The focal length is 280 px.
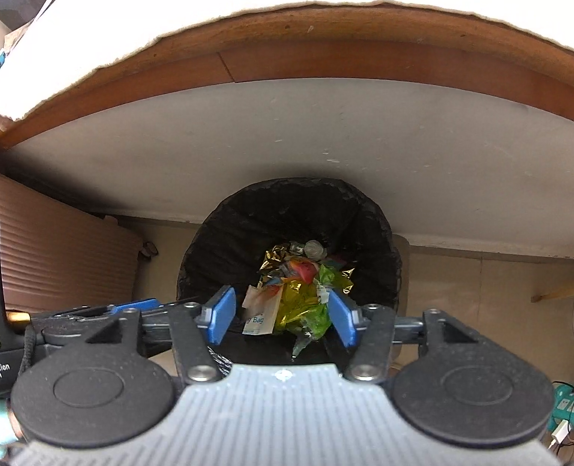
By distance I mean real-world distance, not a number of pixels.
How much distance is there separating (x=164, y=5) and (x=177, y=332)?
0.192 meters

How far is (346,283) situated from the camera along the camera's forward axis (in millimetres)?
419

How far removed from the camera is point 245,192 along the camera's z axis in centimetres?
36.0

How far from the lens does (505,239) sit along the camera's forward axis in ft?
1.543

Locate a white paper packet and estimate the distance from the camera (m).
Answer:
[259, 312], 0.466 m

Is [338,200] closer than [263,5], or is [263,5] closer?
[263,5]

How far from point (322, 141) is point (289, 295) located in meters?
0.271

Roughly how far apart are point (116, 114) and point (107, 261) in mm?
535

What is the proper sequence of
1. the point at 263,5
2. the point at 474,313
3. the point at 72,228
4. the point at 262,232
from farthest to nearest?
1. the point at 474,313
2. the point at 72,228
3. the point at 262,232
4. the point at 263,5

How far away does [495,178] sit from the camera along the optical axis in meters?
0.270

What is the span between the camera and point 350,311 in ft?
0.326

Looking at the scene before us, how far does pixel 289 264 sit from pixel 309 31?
357 mm

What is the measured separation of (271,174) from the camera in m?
0.390

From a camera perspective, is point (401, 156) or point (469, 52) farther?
point (401, 156)

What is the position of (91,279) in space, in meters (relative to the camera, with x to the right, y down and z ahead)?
(-0.510, 0.127, 0.597)

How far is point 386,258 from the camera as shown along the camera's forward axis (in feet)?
1.067

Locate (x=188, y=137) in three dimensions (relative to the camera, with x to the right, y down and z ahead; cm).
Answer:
(-12.1, -11.7, 31.5)

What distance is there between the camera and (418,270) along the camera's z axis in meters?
0.656
